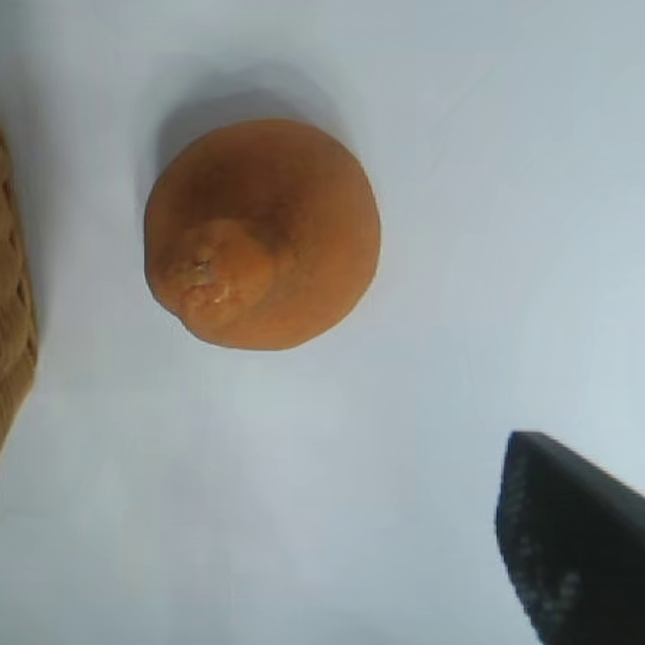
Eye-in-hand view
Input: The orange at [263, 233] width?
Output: About 84 millimetres
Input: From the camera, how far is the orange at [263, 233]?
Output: About 222 millimetres
